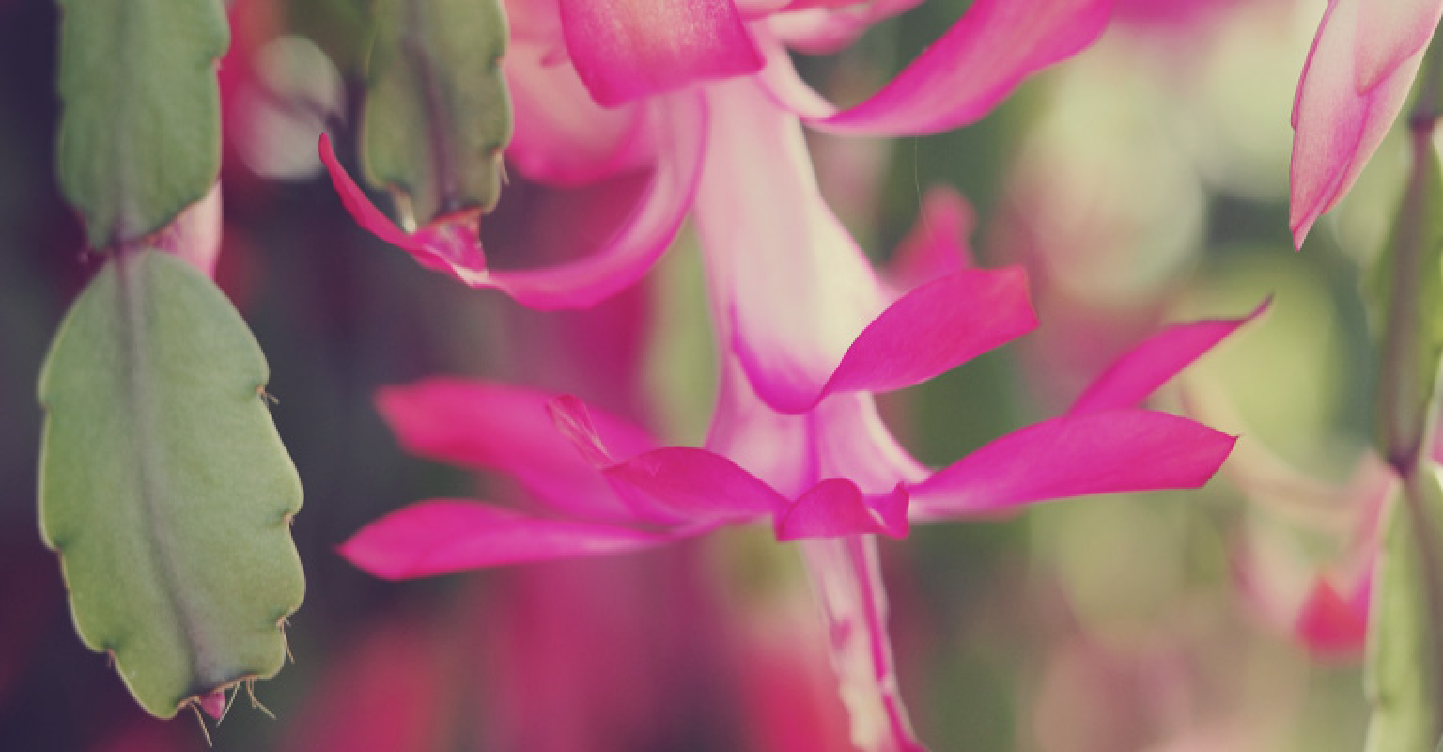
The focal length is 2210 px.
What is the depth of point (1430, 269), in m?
0.198
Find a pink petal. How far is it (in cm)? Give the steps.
Pixel: (583, 269)
Edge pixels: (376, 235), (692, 194)
Span in the image = √((692 − 376)² + (235 − 194)²) = 319 px
True span ≈ 2.8 cm
Distance from the camera = focal length × true span / span in the image = 2210 × 2.8 / 319 = 19.4 cm
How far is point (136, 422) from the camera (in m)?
0.179
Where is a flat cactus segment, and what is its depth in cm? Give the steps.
Pixel: (168, 484)
Edge pixels: (130, 254), (194, 702)
Span in the image = √((194 − 130)² + (702 − 254)²) = 453 px
True span ≈ 3.7 cm
Distance from the camera = focal length × true span / span in the image = 2210 × 3.7 / 453 = 18.1 cm
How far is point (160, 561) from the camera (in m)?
0.179
